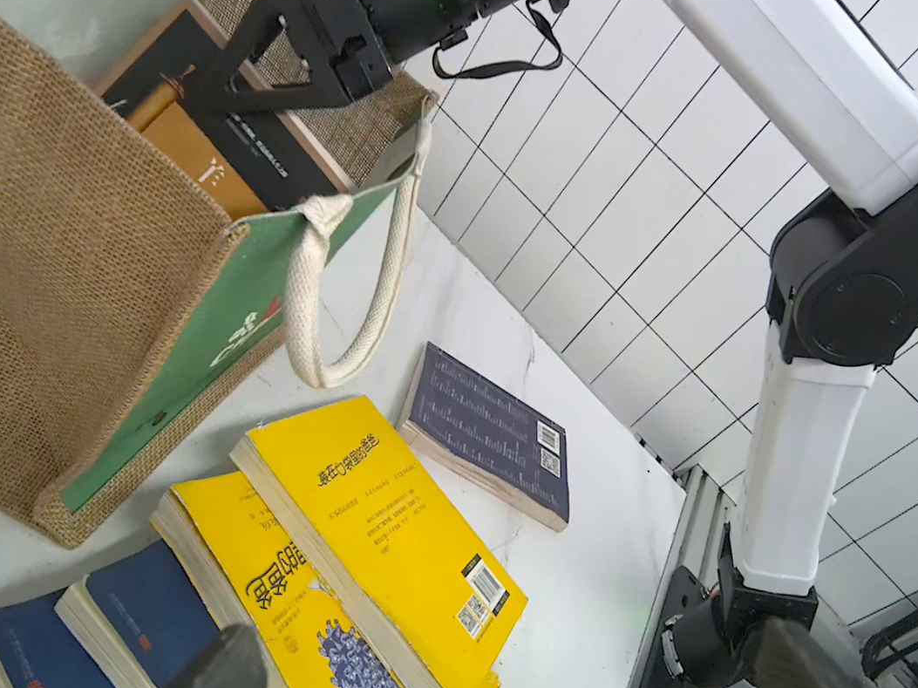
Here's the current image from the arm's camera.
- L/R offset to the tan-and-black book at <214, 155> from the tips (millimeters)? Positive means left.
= +167
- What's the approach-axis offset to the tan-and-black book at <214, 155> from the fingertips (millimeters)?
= 286
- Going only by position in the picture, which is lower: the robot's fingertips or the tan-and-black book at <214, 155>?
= the robot's fingertips
